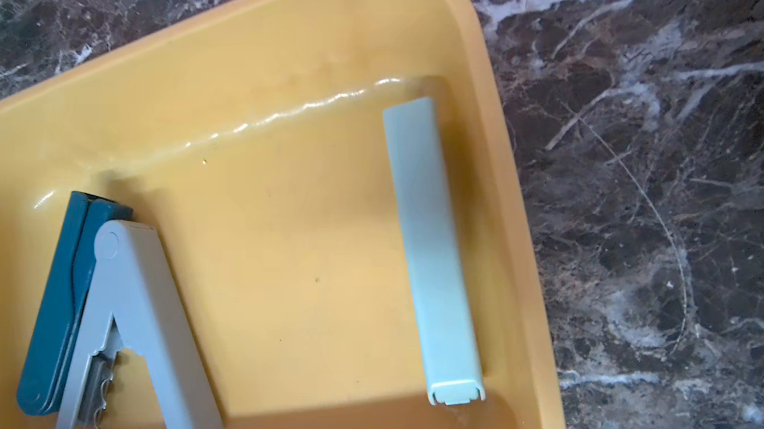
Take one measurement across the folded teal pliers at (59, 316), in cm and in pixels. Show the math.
True size ~ 14.2 cm
Edges: (24, 412), (104, 198)
Size in pixels = sqrt((104 - 24)**2 + (412 - 198)**2) = 228 px
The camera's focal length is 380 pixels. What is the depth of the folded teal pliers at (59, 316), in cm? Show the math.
Distance = focal length * true size / size in pixels = 380 * 14.2 / 228 = 23.7 cm
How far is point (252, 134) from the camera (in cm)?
25.0
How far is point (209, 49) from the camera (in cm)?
19.5
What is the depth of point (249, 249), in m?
0.246
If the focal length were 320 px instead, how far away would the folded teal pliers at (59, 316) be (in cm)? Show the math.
Distance = focal length * true size / size in pixels = 320 * 14.2 / 228 = 19.9 cm
